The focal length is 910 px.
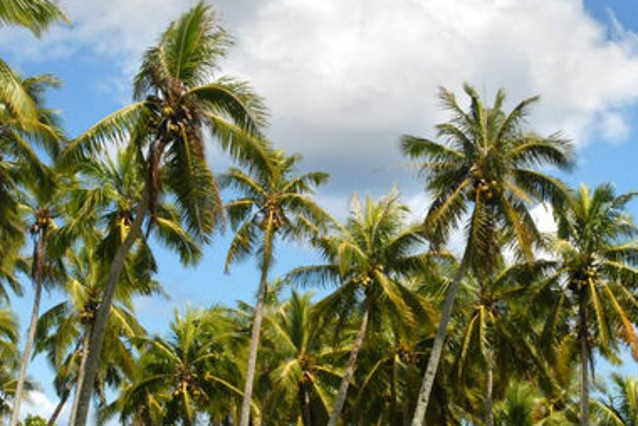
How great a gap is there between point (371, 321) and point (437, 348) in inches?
202

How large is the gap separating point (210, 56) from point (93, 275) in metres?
12.7

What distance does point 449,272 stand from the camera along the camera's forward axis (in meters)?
35.1

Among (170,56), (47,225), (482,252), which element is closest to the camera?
(170,56)

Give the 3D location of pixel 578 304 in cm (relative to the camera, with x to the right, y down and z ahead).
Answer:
(895, 315, 3106)

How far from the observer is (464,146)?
28.7 m

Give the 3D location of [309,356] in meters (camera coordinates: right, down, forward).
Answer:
(-0.35, 5.55, 35.09)

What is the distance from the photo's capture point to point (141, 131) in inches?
880

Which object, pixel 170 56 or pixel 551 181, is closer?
pixel 170 56

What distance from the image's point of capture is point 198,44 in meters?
22.4

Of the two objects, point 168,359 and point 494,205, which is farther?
point 168,359

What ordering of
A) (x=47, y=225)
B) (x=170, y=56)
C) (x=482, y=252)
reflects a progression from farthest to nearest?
(x=47, y=225) > (x=482, y=252) > (x=170, y=56)

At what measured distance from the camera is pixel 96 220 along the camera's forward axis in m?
30.8

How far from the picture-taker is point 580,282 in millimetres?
30542

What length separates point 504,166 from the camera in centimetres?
2810

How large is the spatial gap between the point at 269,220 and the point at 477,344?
28.0 ft

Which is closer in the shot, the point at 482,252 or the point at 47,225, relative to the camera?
the point at 482,252

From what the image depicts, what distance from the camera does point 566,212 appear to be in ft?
98.7

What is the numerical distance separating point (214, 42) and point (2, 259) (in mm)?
15952

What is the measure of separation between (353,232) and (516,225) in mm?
6517

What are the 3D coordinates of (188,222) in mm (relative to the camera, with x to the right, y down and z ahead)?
(-3294, 237, 23216)

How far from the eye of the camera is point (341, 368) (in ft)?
126

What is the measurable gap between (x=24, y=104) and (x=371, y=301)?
581 inches
